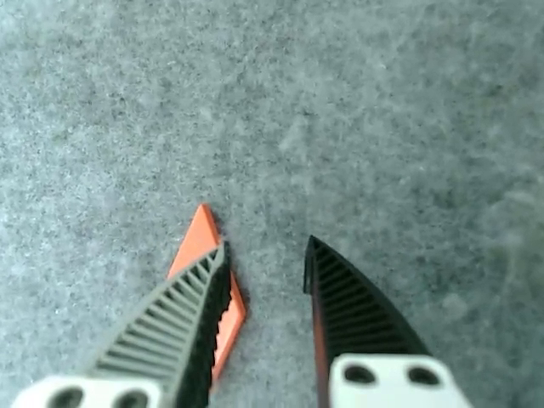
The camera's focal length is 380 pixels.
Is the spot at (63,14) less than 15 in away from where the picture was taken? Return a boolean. true
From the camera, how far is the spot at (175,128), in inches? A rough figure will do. 7 in
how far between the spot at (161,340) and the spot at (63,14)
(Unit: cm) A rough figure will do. 17 cm
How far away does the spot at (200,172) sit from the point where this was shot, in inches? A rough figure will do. 6 in
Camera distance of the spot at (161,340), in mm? 87 mm
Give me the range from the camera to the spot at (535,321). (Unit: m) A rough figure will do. 0.14 m
